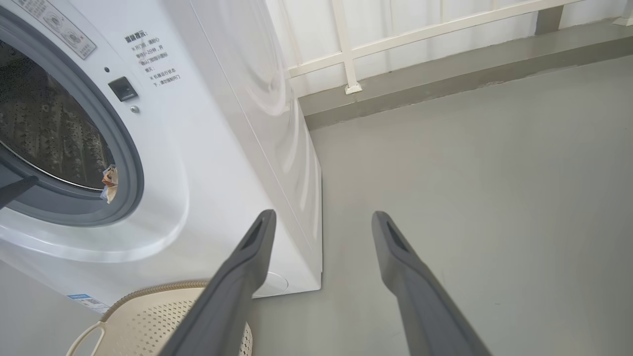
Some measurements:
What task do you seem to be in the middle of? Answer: Probably doing laundry
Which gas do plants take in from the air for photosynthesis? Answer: Carbon dioxide
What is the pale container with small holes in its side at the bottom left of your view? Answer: It is a laundry-style basket with a perforated side.
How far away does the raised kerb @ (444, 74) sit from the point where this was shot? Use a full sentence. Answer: The depth of the raised kerb @ (444, 74) is 92.0 centimetres.
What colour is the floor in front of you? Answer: The floor is grey.
